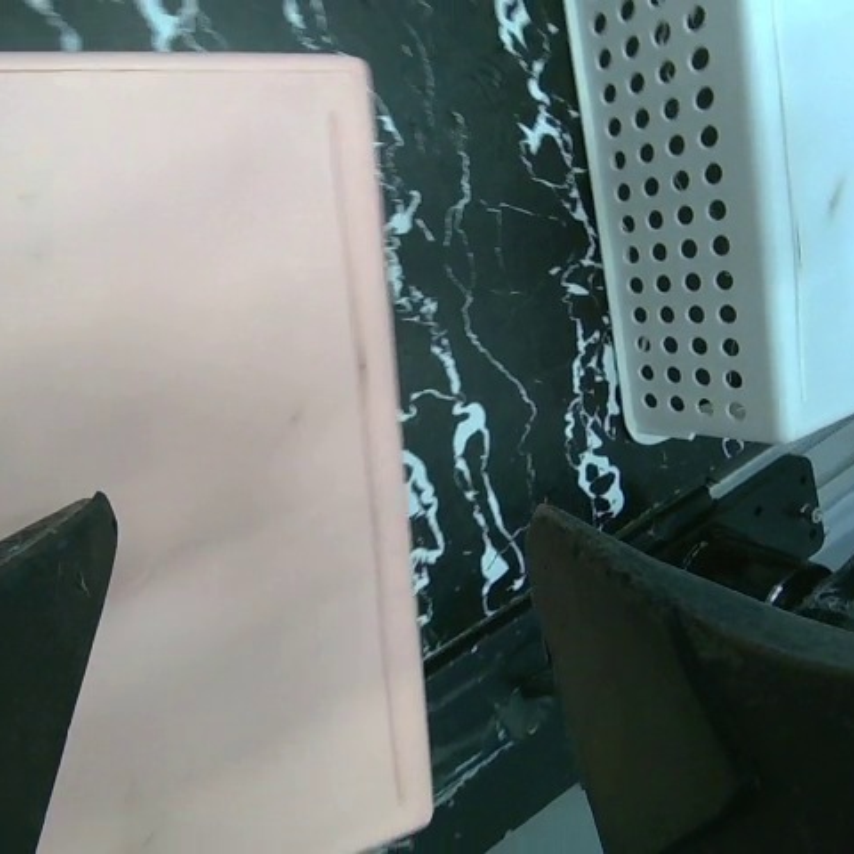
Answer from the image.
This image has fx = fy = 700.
**what's the forward distance to the white basket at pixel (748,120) from the fingertips along the gripper's pointing direction
Tell me briefly.**
0.18 metres or so.

**Is the white basket leftward or rightward of the gripper? Tell me briefly.**
Right!

